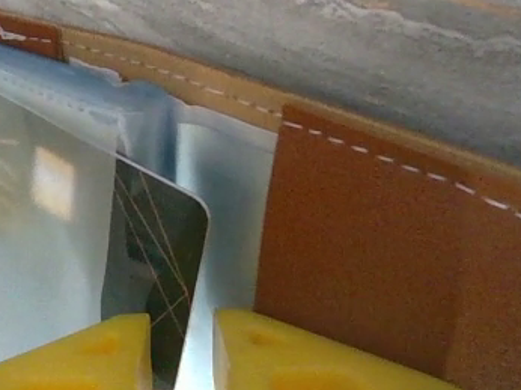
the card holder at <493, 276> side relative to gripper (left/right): Right.
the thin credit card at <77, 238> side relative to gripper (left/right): Left.
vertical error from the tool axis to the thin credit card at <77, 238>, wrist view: Up: 1.4 cm.
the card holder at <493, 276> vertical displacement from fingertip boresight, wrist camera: Up: 2.5 cm.
